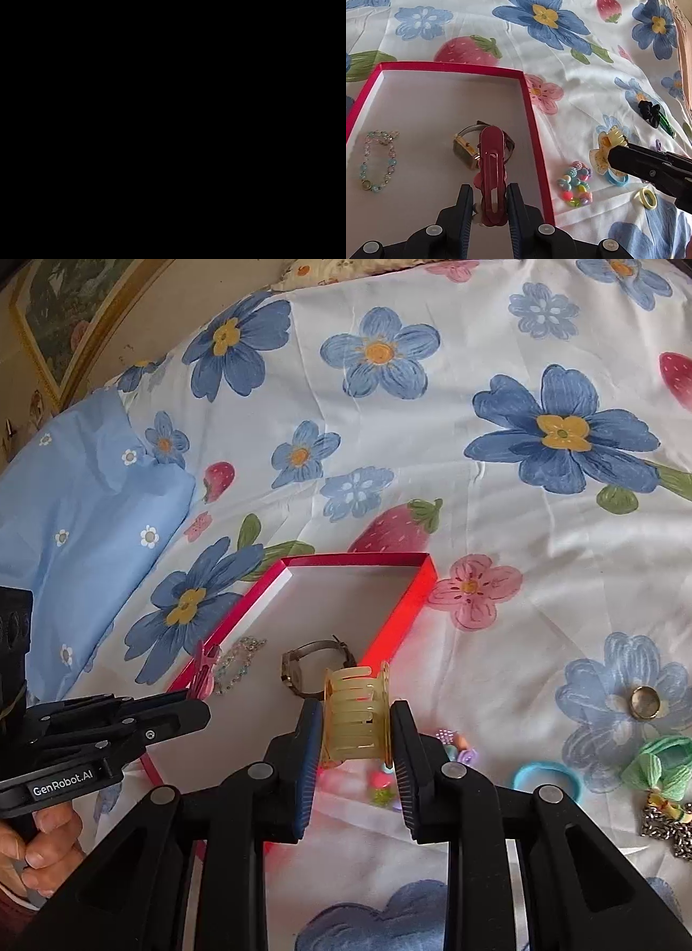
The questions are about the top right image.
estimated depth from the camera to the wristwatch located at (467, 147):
204 mm
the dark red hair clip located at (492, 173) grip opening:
15 mm
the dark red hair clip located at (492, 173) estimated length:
59 mm
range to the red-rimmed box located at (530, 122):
241 mm
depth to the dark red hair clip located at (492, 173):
123 mm
